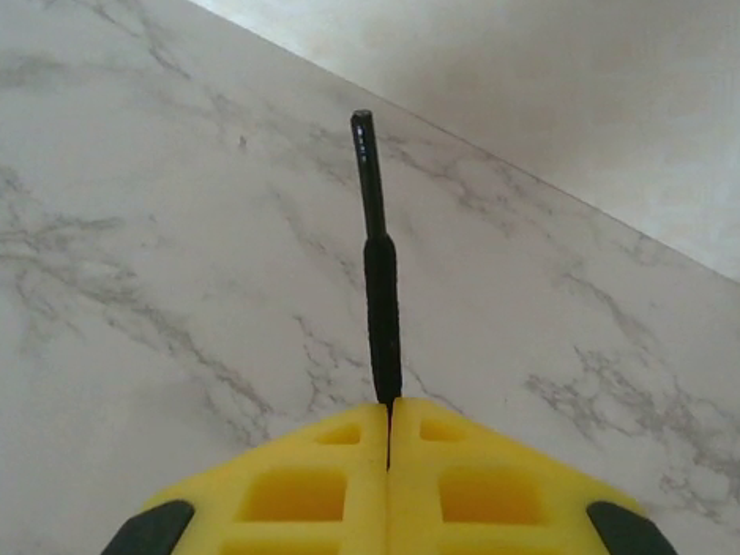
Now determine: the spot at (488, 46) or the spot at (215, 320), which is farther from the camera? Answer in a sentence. The more distant is the spot at (488, 46).
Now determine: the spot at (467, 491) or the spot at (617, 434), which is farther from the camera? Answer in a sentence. The more distant is the spot at (617, 434).
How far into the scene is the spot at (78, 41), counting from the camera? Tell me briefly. 36 centimetres from the camera.
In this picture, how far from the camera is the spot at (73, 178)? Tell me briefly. Roughly 32 centimetres.
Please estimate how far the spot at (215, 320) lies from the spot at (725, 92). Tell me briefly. Estimated: 33 centimetres.
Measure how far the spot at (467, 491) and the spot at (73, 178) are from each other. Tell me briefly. About 31 centimetres apart.
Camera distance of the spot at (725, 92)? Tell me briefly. Approximately 37 centimetres.
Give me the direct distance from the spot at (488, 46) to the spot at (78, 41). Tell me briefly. About 25 centimetres apart.
